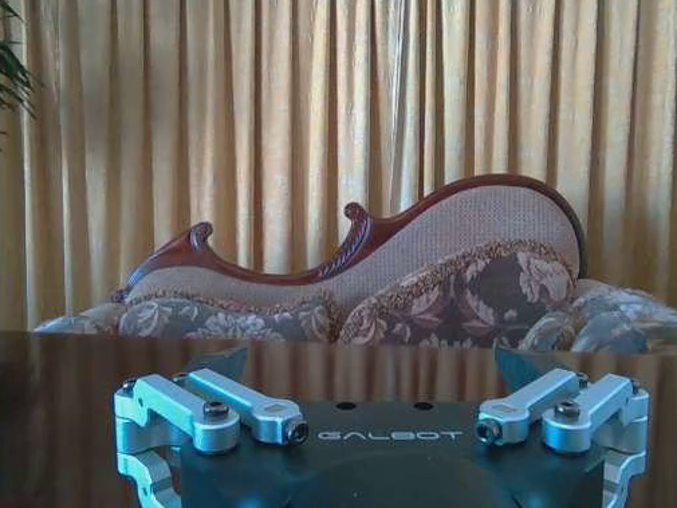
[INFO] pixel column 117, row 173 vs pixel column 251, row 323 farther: pixel column 117, row 173
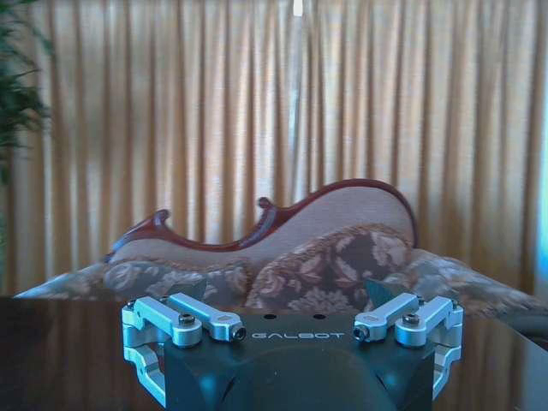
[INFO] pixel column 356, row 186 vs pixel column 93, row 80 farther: pixel column 93, row 80
